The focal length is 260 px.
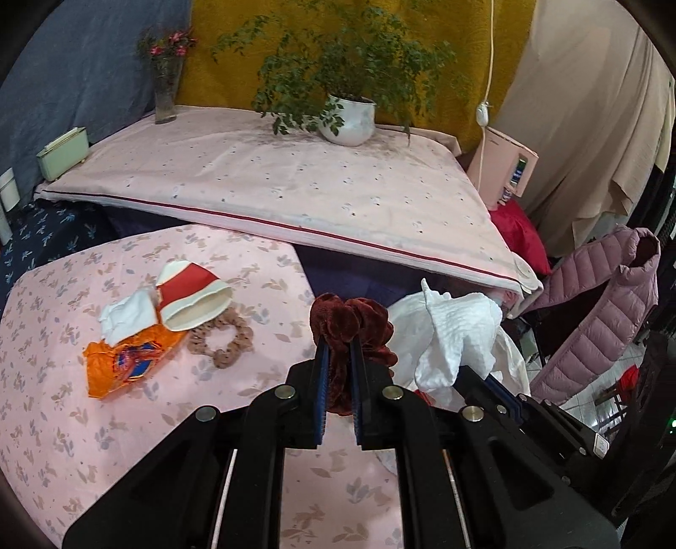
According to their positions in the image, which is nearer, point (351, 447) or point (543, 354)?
point (351, 447)

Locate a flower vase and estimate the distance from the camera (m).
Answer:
[167,89], 0.654 m

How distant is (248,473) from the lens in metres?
0.04

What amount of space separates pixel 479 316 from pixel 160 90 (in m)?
1.19

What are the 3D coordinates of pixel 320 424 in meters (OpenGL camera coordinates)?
(-0.006, -0.046, -0.070)

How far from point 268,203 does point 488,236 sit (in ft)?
1.42

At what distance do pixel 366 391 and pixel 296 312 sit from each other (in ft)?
0.79

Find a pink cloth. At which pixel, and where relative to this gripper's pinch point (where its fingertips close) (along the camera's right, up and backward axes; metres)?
[275,178], offset (-0.125, 0.224, -0.345)

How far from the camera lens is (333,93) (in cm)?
60.3

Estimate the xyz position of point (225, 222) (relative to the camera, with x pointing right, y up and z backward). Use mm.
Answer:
(-184, 84, -388)

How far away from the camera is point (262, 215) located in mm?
386

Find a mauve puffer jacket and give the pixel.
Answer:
(600, 313)

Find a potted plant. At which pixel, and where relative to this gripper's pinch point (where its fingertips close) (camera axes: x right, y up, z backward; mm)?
(351, 114), offset (32, 450, -454)

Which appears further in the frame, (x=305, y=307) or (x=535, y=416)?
(x=305, y=307)

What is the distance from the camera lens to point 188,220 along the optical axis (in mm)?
390

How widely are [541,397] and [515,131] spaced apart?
89.8 cm

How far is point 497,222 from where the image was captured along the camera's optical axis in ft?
2.25

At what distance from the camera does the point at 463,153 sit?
791 millimetres

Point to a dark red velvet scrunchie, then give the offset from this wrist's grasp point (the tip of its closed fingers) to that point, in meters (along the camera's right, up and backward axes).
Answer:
(351,321), offset (0.007, 0.011, -0.002)

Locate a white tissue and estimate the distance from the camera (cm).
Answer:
[127, 319], 22.2 cm

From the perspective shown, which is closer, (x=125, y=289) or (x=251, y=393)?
(x=251, y=393)

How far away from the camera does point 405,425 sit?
2.44 inches

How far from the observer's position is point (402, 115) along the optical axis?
2.555ft
